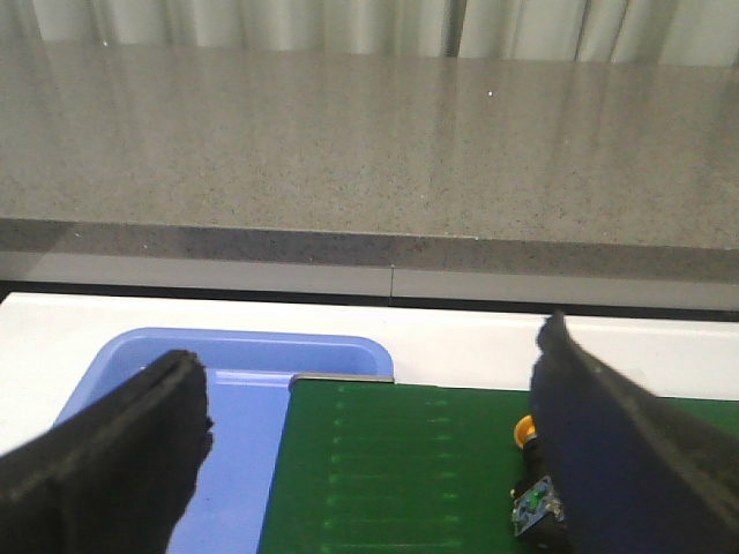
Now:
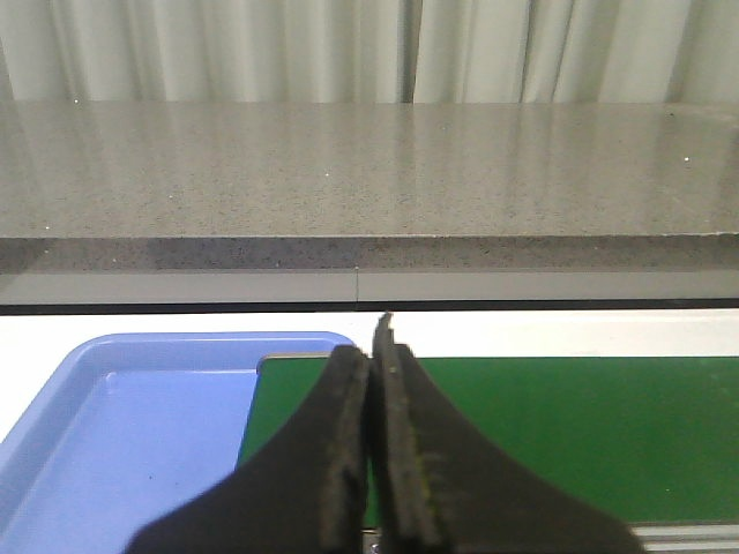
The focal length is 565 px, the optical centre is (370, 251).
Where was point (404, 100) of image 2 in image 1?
[449, 54]
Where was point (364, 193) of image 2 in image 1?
[403, 177]
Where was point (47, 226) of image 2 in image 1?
[77, 207]
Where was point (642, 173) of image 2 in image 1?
[706, 164]
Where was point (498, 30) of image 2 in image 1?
out of view
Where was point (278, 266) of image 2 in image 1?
[312, 259]
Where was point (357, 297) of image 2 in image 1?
[391, 292]
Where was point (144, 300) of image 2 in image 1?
[176, 284]
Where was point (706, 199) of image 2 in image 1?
out of view
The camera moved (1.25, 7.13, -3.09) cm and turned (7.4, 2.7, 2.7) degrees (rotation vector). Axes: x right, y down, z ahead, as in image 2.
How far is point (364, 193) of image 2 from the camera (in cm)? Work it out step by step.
In image 1: (403, 177)
Lens distortion: small
Without the rotation = (403, 177) rotated by (-7.4, -2.7, -2.7) degrees = (374, 250)
Disparity in y = 250 - 193 = 57 px
Pixels from centre = 250 - 251 = -1 px
Depth = (focal length * move down - pixels from centre * move ahead) / disparity = (565 * 7.13 - (-1) * (-3.09)) / 57 = (4028.45 - 3.09) / 57 = 4025.36 / 57 = 70.6 cm
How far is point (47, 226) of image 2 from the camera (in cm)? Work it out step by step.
In image 1: (77, 207)
Lens distortion: small
Without the rotation = (77, 207) rotated by (-7.4, -2.7, -2.7) degrees = (42, 295)
Disparity in y = 295 - 226 = 69 px
Pixels from centre = 295 - 251 = 44 px
Depth = (focal length * move down - pixels from centre * move ahead) / disparity = (565 * 7.13 - 44 * (-3.09)) / 69 = (4028.45 - (-135.96)) / 69 = 4164.41 / 69 = 60.4 cm
